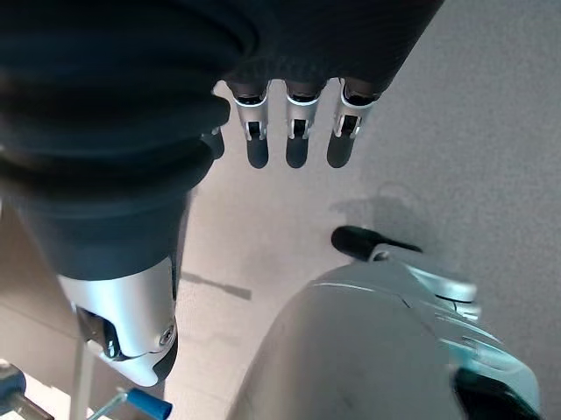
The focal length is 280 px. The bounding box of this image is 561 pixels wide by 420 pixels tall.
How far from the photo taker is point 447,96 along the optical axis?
590mm

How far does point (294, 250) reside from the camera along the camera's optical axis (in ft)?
2.34

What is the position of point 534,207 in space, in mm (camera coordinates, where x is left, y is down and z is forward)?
(-516, -30, 533)

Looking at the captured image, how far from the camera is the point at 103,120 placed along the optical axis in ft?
0.18

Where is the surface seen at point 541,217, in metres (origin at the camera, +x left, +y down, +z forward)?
(-0.526, -0.011, 0.529)

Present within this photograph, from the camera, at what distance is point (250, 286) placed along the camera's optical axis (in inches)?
29.97

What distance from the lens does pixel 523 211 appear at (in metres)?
0.54

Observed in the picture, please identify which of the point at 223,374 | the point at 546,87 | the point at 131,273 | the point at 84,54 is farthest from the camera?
the point at 223,374

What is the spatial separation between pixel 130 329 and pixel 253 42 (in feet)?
0.30

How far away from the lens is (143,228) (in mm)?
72

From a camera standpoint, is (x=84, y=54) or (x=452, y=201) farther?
(x=452, y=201)

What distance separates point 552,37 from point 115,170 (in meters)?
0.83

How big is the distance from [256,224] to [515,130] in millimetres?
593

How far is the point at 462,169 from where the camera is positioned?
0.58 meters

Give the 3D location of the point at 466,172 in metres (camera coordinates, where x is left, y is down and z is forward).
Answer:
(-0.413, -0.104, 0.576)

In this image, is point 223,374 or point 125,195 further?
point 223,374

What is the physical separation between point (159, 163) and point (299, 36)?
0.161 ft

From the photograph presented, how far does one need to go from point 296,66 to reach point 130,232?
0.227ft

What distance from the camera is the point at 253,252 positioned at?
0.76m

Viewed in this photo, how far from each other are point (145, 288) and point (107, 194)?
3.6cm

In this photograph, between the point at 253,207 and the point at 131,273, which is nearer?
the point at 131,273

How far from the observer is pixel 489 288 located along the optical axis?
55.9 centimetres

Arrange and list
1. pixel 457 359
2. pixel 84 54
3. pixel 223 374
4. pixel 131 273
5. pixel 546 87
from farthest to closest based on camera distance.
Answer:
1. pixel 223 374
2. pixel 546 87
3. pixel 457 359
4. pixel 131 273
5. pixel 84 54
